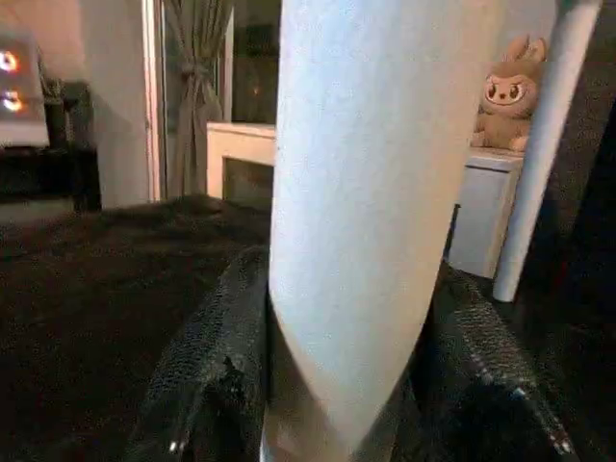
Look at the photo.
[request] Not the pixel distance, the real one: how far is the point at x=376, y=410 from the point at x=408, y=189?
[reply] 4.9 cm or so.
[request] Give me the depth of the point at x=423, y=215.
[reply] Somewhere near 6.6 cm.
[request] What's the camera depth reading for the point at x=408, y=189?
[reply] The depth is 6.3 cm.
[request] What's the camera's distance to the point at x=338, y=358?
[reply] 7.5 cm.
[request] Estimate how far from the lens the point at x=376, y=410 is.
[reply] Roughly 8.2 cm from the viewpoint.
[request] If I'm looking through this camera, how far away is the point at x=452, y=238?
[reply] Somewhere near 62.6 cm.
